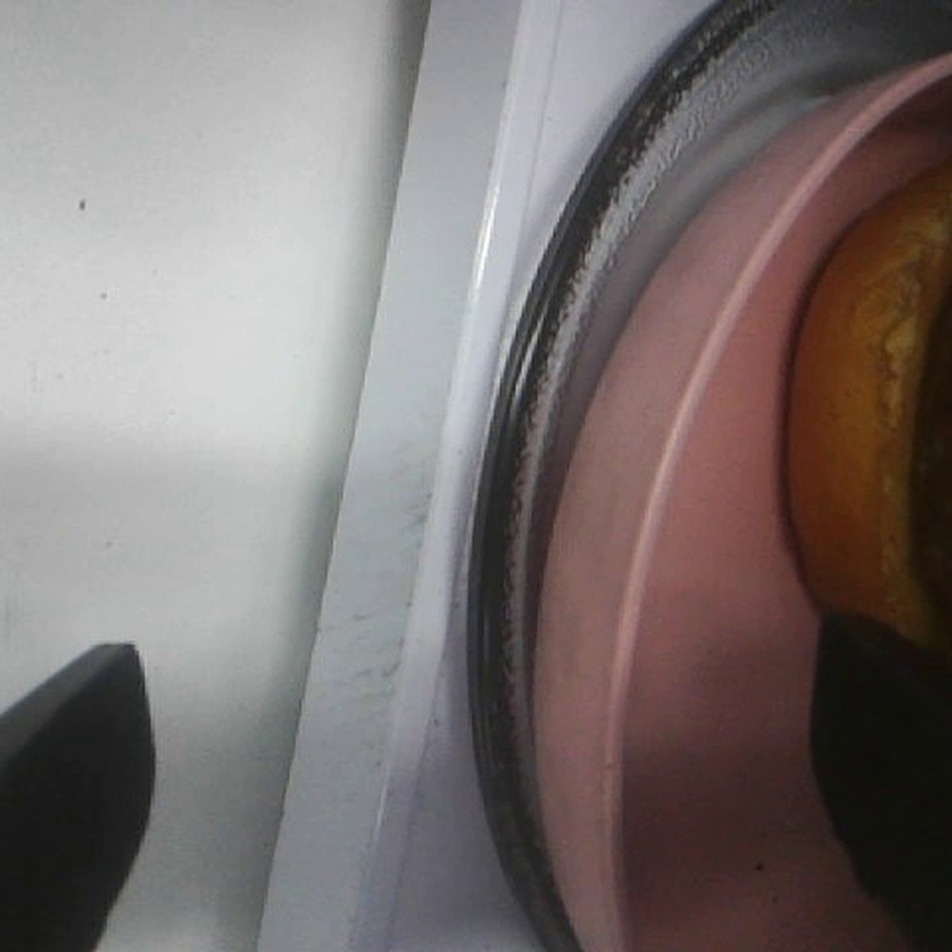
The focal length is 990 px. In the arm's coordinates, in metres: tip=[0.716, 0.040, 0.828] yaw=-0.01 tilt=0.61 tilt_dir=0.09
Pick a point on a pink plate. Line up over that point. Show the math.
Pink plate: at (687, 597)
Going straight down, the gripper lands at: (212, 500)
Offset right in the image ~ 0.076 m
Offset up in the image ~ -0.021 m
Image right, in the arm's axes = (cos(yaw), sin(yaw)) = (cos(-0.01), sin(-0.01)) = (1.000, -0.010)
Image up, in the arm's axes = (-sin(yaw), cos(yaw)) = (0.010, 1.000)
Move = offset right * image right + offset up * image up = 0.076 * (1.000, -0.010) + (-0.021) * (0.010, 1.000) = (0.076, -0.022) m
Goal = tip + move = (0.716, 0.040) + (0.076, -0.022) = (0.792, 0.018) m
Distance to move = sqrt(0.076**2 + (-0.022)**2) = 0.079 m
Lined up already (within 0.02 m)? 0.079 >= 0.02, so no
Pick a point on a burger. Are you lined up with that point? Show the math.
Burger: at (915, 439)
Going straight down, the gripper lands at: (212, 500)
Offset right in the image ~ 0.105 m
Offset up in the image ~ 0.013 m
Image right, in the arm's axes = (cos(yaw), sin(yaw)) = (cos(-0.01), sin(-0.01)) = (1.000, -0.010)
Image up, in the arm's axes = (-sin(yaw), cos(yaw)) = (0.010, 1.000)
Move = offset right * image right + offset up * image up = 0.105 * (1.000, -0.010) + 0.013 * (0.010, 1.000) = (0.105, 0.012) m
Goal = tip + move = (0.716, 0.040) + (0.105, 0.012) = (0.821, 0.052) m
Distance to move = sqrt(0.105**2 + 0.012**2) = 0.106 m
Lined up (within 0.02 m)? 0.106 >= 0.02, so no
